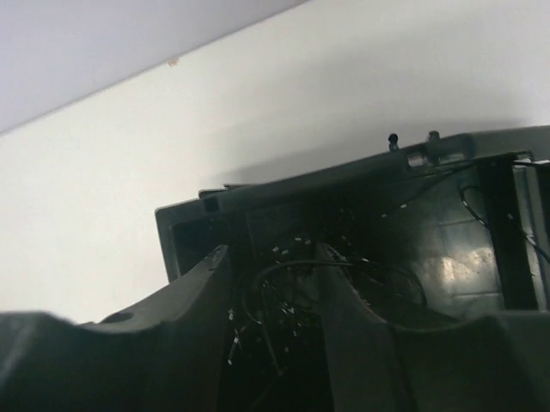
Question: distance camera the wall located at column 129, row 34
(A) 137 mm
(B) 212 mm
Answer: B

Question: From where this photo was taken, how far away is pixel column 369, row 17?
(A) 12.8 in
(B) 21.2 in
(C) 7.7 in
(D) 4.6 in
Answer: C

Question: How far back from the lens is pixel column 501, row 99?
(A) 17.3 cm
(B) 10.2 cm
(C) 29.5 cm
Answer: A

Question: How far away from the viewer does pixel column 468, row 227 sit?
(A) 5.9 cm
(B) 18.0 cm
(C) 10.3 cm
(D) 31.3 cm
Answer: B

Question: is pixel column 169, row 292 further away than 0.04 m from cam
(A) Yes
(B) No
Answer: A

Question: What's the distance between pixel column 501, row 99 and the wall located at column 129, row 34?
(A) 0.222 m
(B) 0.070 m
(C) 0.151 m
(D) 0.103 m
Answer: A

